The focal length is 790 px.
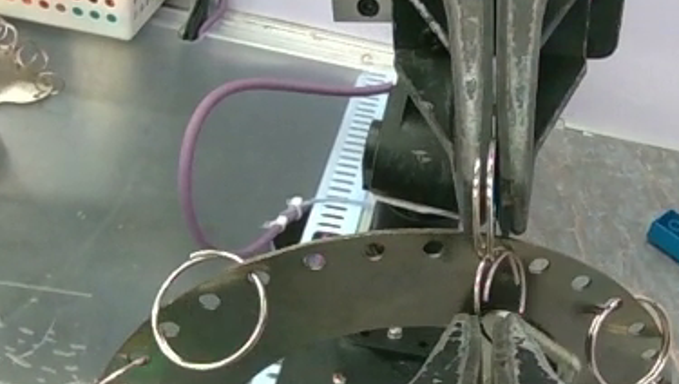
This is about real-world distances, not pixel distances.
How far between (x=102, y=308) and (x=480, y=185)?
44.1cm

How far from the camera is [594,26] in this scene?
0.202 m

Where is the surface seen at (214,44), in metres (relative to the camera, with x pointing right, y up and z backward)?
(-0.115, 0.142, -0.806)

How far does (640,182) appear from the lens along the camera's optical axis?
2.325 feet

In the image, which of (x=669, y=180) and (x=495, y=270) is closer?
(x=495, y=270)

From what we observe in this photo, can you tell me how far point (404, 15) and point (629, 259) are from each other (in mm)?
490

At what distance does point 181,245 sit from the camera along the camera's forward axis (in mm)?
596

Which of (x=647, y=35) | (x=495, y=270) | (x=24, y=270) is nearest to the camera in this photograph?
(x=495, y=270)

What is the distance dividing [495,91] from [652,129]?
758 mm

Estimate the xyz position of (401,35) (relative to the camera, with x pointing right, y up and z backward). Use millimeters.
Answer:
(17, 41, -208)

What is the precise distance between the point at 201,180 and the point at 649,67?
0.471 meters

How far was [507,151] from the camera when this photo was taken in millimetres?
151

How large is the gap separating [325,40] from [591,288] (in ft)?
2.325

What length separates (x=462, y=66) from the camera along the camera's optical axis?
0.503ft

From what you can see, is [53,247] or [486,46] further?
[53,247]

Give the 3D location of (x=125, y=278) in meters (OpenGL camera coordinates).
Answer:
(-0.141, -0.059, -0.567)

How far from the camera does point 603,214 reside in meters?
0.669

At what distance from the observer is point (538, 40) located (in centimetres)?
15.3

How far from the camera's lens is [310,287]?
155 millimetres

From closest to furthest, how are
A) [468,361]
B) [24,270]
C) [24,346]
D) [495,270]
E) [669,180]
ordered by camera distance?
[468,361], [495,270], [24,346], [24,270], [669,180]

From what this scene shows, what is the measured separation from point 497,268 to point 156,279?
1.478 ft

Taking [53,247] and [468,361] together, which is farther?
[53,247]

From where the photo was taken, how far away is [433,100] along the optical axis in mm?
190
